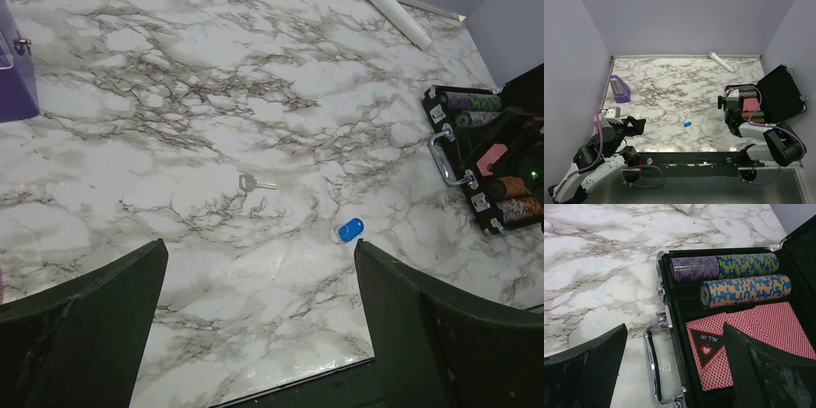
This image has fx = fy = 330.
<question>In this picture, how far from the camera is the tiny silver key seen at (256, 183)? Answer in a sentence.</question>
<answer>The camera is 0.44 meters from the tiny silver key seen at (256, 183).</answer>
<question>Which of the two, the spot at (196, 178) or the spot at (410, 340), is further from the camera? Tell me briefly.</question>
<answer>Farther: the spot at (196, 178)</answer>
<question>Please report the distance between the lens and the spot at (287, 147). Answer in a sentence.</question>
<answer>The spot at (287, 147) sits about 0.48 meters away.</answer>
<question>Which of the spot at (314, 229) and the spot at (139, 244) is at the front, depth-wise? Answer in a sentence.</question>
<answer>I'd say the spot at (139, 244).</answer>
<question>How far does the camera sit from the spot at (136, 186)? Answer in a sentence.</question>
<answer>Its depth is about 0.38 meters.</answer>
